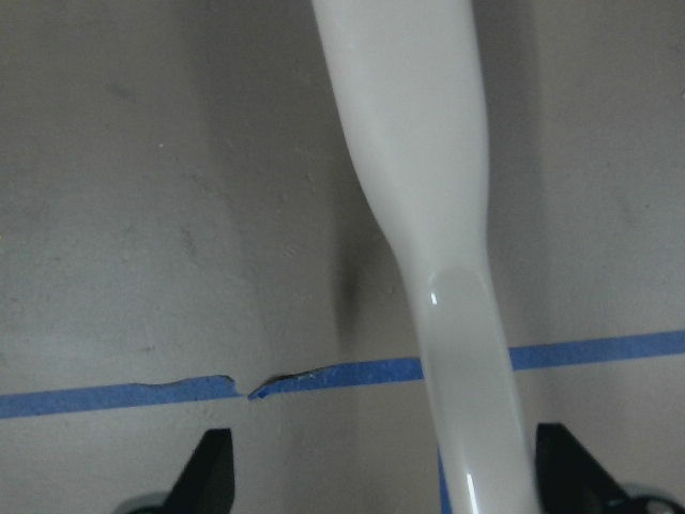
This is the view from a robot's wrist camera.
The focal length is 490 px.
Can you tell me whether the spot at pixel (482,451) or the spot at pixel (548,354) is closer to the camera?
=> Of the spot at pixel (482,451) and the spot at pixel (548,354), nearest the camera position is the spot at pixel (482,451).
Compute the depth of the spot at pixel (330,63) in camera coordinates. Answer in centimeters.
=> In camera coordinates, the spot at pixel (330,63) has a depth of 13 centimeters.
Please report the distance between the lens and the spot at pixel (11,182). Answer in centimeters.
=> From the lens, the spot at pixel (11,182) is about 18 centimeters away.
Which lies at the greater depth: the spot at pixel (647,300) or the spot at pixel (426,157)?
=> Between the spot at pixel (647,300) and the spot at pixel (426,157), the greater distance from the camera belongs to the spot at pixel (647,300).
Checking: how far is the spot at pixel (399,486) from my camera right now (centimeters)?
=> The depth of the spot at pixel (399,486) is 21 centimeters.
